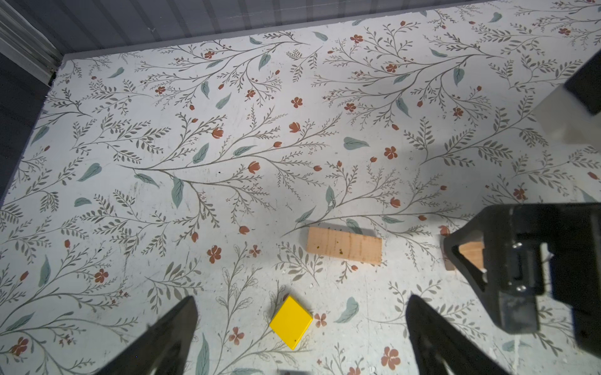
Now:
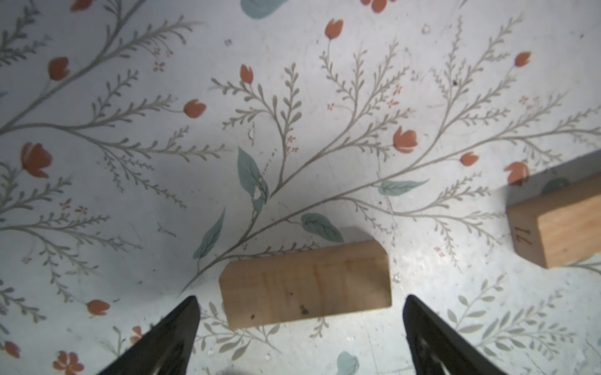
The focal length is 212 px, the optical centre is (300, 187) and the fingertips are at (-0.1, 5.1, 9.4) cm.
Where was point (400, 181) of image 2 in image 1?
[391, 217]
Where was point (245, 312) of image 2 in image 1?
[315, 244]
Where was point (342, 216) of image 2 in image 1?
[364, 224]
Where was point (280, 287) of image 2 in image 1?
[333, 237]
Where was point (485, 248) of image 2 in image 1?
[430, 262]
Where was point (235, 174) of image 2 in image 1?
[324, 194]
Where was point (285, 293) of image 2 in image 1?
[335, 241]
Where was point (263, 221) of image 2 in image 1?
[329, 216]
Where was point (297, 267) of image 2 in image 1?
[342, 232]
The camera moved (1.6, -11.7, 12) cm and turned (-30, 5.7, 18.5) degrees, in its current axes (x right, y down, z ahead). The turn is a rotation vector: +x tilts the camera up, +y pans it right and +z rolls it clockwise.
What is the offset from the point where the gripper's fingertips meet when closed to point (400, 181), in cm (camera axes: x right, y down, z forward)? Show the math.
In image 1: (391, 217)
Lens distortion: small
Corrected for the turn = (391, 217) rotated by (30, -5.7, -18.5) degrees = (361, 74)
Disparity in y = 74 - 181 = -107 px
Pixels from centre = 74 - 187 = -113 px
Depth = (focal length × move down - pixels from centre × move ahead) / disparity = (212 × (-11.7) - (-113) × 12) / (-107) = (-2480.4 - (-1356)) / (-107) = -1124.4 / (-107) = 10.5 cm
Right of the camera = (x - centre x) × depth / focal length = (400 - 300) × 10.5 / 212 = 5.0 cm
Down from the camera = (y - centre y) × depth / focal length = (181 - 187) × 10.5 / 212 = -0.3 cm
From the fingertips = (right, down, depth) - fingertips = (5.0, -0.3, 10.5) - (-0.1, 5.1, 9.4) = (5.1, -5.4, 1.1) cm
If I closed now, would that point be between the fingertips? no
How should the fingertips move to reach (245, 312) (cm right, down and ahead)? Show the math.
In image 1: (315, 244)
Lens distortion: small
Corrected for the turn = (315, 244) rotated by (30, -5.7, -18.5) degrees = (293, 128)
Disparity in y = 128 - 312 = -184 px
Pixels from centre = 128 - 187 = -59 px
Depth = (focal length × move down - pixels from centre × move ahead) / disparity = (212 × (-11.7) - (-59) × 12) / (-184) = (-2480.4 - (-708)) / (-184) = -1772.4 / (-184) = 9.6 cm
Right of the camera ≈ -2.5 cm
Down from the camera ≈ 5.3 cm
From the fingertips = (right, down, depth) - fingertips = (-2.5, 5.3, 9.6) - (-0.1, 5.1, 9.4) = (-2.4, 0.2, 0.2) cm
If I closed now, would that point be between the fingertips? maybe
